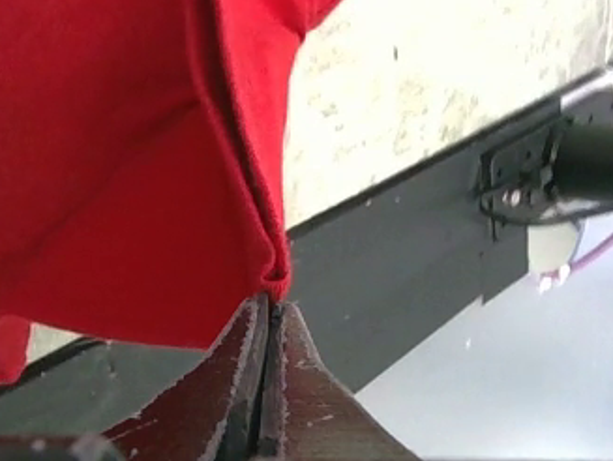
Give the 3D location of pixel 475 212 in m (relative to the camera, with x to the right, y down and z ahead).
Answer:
(0.121, -0.013, 0.529)

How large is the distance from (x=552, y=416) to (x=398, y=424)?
0.778 feet

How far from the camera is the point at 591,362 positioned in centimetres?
72.0

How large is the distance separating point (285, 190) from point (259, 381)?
304mm

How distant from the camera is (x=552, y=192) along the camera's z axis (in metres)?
0.57

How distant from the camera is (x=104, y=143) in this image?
31.7 centimetres

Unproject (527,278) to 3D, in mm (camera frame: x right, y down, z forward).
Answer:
(181, 39, 600)

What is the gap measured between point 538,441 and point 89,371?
0.47 m

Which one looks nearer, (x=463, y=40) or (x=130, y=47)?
(x=130, y=47)

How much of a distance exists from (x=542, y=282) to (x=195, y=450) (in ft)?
1.92

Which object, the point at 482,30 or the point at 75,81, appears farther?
the point at 482,30

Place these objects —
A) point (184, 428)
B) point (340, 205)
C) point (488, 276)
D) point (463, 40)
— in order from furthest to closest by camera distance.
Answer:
1. point (488, 276)
2. point (463, 40)
3. point (340, 205)
4. point (184, 428)

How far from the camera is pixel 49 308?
291 millimetres

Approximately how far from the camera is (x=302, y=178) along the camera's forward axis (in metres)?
0.41

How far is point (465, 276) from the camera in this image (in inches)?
20.97

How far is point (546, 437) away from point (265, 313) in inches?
24.20

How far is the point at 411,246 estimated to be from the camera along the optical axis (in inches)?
19.01

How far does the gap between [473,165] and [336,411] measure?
450 mm

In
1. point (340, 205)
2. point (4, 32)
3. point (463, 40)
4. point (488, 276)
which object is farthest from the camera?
point (488, 276)

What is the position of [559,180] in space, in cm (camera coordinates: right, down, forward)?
(19.4, -3.8, 56.4)

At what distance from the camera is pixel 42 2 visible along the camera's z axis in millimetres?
287

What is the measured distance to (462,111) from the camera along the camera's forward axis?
503mm

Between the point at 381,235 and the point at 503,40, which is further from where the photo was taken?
the point at 503,40
